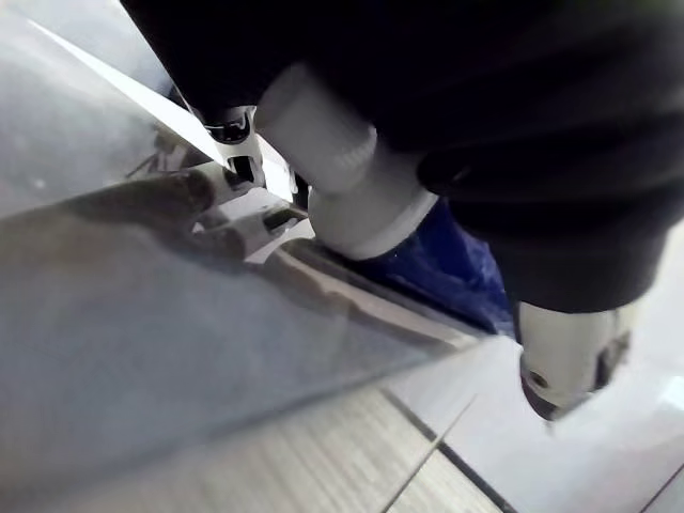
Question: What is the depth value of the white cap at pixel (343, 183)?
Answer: I'd estimate 8.5 cm.

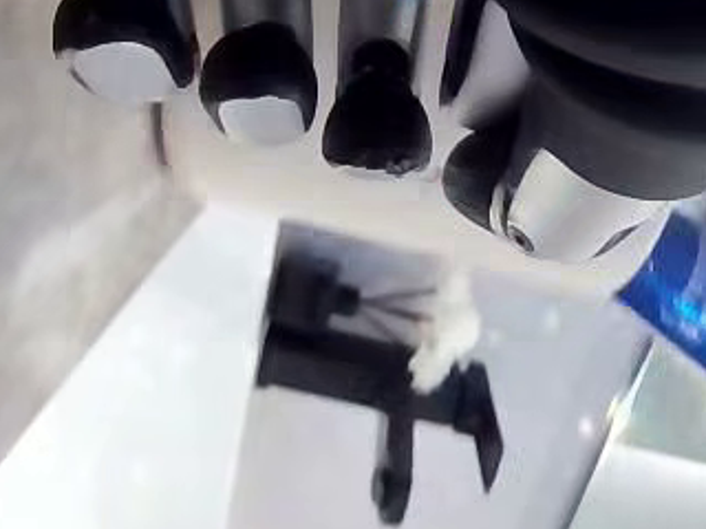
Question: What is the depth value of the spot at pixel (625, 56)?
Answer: I'd estimate 6.2 cm.

